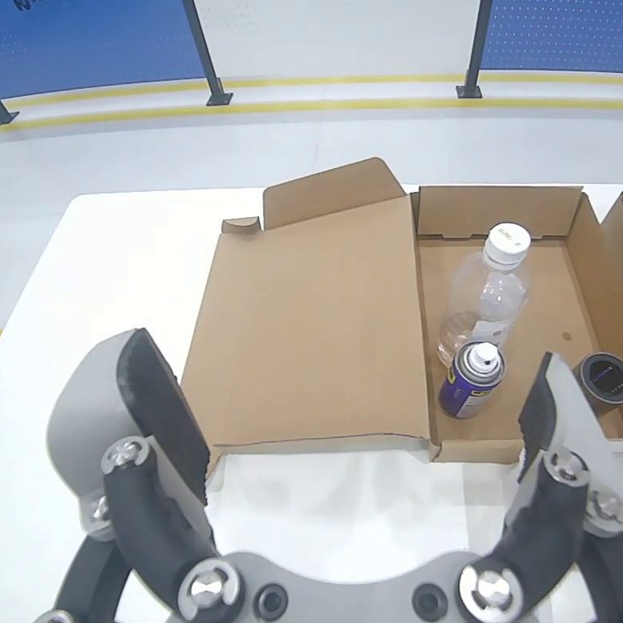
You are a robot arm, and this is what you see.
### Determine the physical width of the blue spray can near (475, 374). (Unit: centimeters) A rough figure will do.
4 centimeters

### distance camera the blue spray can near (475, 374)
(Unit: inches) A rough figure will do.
12 inches

